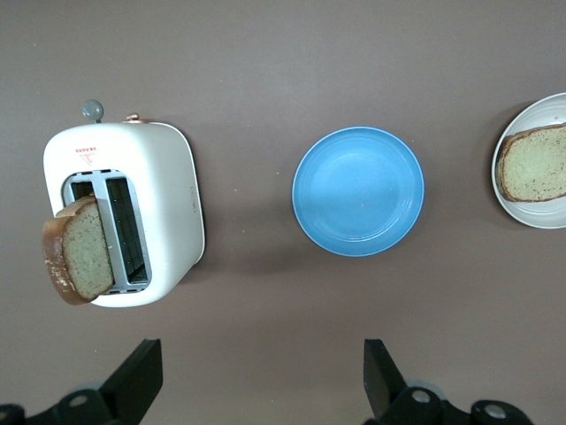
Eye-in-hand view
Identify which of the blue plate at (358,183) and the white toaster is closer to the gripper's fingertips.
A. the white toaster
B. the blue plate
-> A. the white toaster
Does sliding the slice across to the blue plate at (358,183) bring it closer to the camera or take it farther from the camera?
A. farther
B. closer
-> A. farther
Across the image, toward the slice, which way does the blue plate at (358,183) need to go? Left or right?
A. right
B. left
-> B. left
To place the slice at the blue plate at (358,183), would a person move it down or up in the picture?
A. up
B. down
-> A. up
